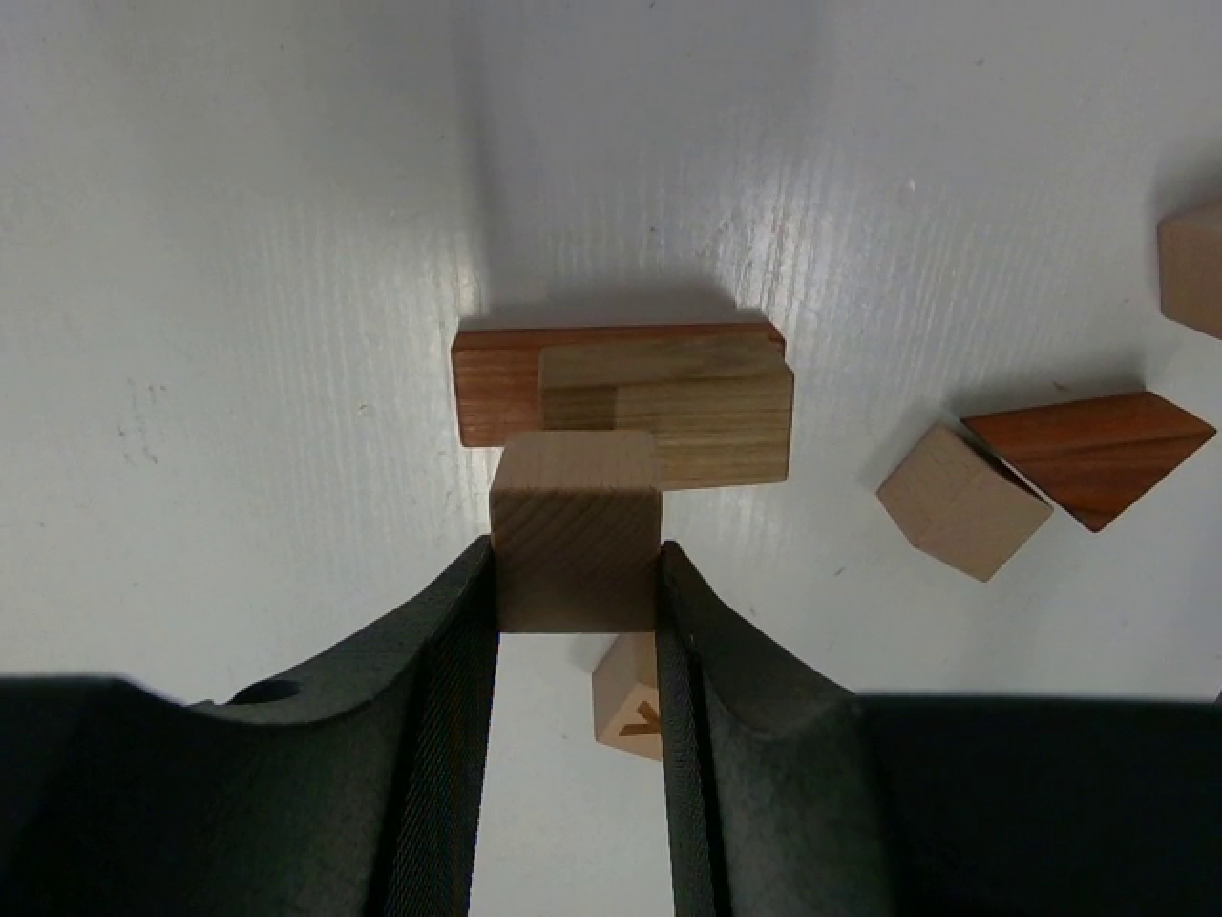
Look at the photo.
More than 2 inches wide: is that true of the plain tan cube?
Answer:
no
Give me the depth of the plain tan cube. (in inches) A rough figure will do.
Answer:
5
